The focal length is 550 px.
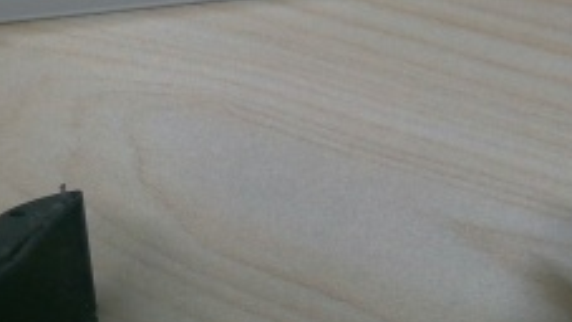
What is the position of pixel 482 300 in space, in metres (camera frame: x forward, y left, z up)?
(0.097, -0.035, -0.025)

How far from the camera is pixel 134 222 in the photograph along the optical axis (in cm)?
10.6

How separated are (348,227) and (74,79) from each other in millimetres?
69

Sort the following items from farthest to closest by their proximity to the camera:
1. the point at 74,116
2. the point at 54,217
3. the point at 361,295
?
the point at 74,116 > the point at 361,295 > the point at 54,217

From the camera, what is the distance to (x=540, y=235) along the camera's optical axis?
104 millimetres

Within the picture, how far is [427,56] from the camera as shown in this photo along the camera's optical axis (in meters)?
0.12

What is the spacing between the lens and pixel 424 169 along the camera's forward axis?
0.11 m

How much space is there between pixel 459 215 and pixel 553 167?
2.3 cm

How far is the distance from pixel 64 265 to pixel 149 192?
0.116ft

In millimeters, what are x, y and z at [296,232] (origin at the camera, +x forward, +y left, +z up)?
(104, -2, -14)

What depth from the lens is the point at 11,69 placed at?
0.12 meters

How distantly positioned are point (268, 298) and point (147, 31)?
0.07 meters

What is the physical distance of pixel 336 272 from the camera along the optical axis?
10.0cm

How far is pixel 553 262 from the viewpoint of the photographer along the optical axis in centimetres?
10.1

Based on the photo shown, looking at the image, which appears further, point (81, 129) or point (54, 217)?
point (81, 129)

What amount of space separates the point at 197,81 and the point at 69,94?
1.11 inches

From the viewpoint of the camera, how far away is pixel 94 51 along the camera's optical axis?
0.417 ft

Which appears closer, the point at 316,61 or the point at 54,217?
the point at 54,217

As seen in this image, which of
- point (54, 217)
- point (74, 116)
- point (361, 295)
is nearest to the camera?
point (54, 217)

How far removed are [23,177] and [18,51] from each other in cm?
3.4

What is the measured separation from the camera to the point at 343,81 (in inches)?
4.80

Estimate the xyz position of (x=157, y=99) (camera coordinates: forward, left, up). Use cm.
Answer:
(12.0, 2.8, 1.3)

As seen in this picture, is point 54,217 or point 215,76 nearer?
point 54,217
